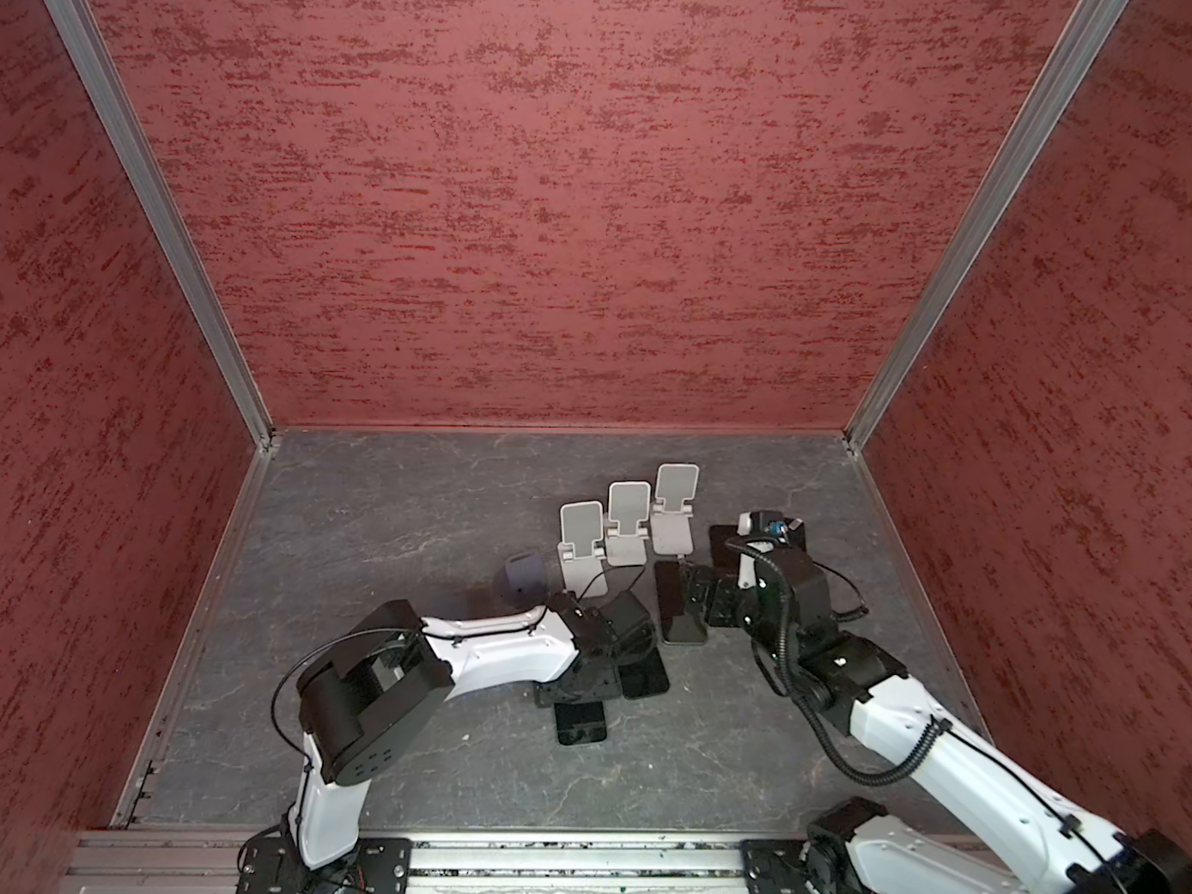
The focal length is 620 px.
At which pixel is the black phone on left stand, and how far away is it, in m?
(666, 605), 0.980 m
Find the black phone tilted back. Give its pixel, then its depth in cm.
(656, 678), 90.4 cm
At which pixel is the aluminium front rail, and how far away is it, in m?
(134, 871), 0.766 m
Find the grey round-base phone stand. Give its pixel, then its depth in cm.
(524, 574), 95.5 cm
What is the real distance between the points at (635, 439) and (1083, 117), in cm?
75.4
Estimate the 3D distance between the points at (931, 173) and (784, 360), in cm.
34.6
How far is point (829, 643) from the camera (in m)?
0.629
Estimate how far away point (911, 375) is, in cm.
111.3
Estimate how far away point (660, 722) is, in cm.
88.0
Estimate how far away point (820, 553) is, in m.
1.066
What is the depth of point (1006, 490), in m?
0.884
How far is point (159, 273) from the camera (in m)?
0.933
